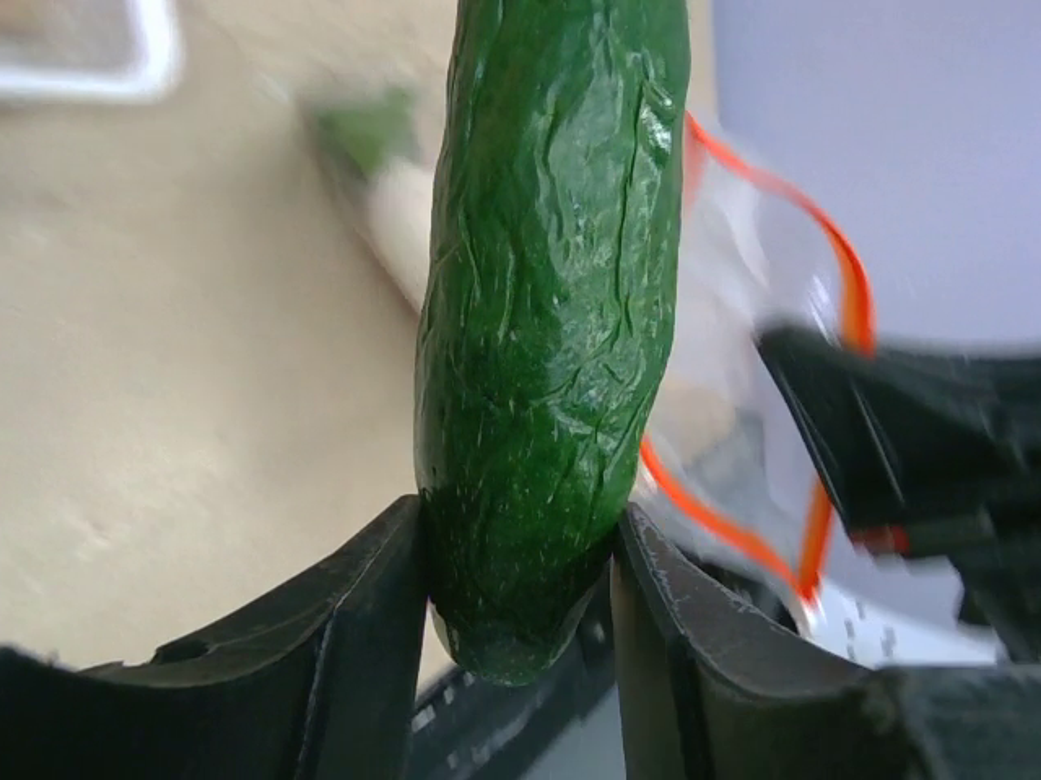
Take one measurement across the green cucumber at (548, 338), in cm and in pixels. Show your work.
Actual size ~ 4.2 cm
Edges: (421, 330), (671, 347)
Size in pixels = sqrt((671 - 421)**2 + (347 - 330)**2) = 251 px
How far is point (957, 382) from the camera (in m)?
0.25
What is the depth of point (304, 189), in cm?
34.9
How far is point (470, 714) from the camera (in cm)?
48.0
